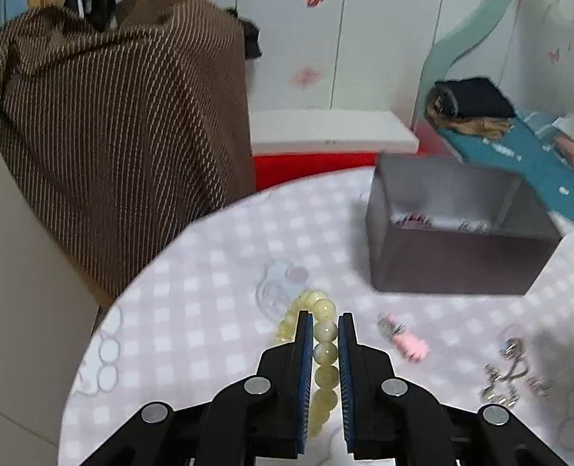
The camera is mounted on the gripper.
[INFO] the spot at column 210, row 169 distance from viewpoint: 590 mm
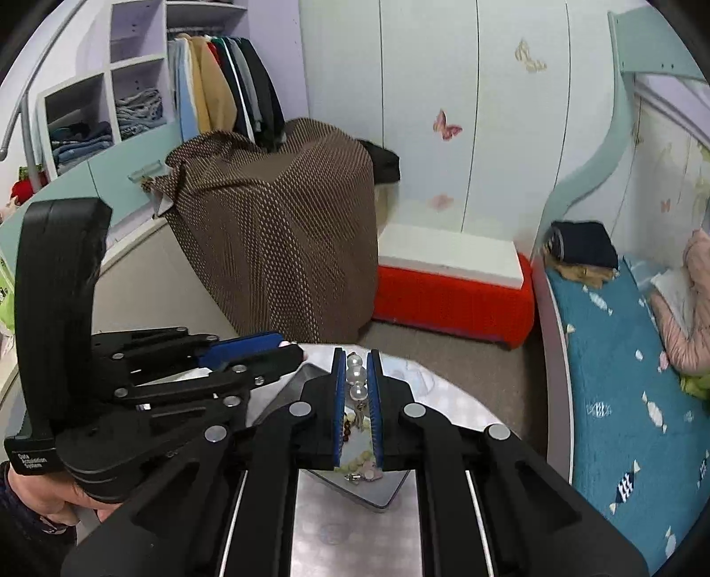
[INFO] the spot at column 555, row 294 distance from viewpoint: 821 mm
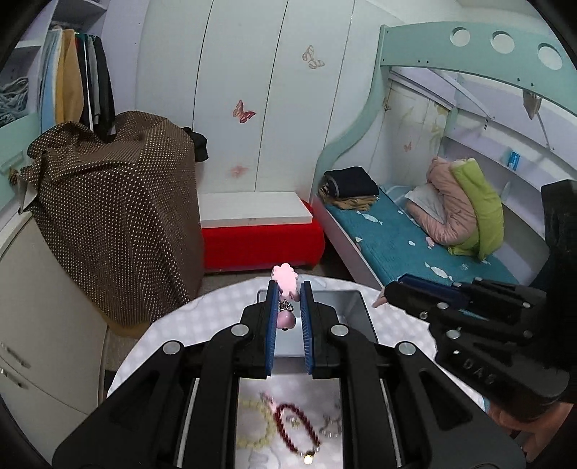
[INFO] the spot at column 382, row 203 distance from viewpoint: 1401 mm
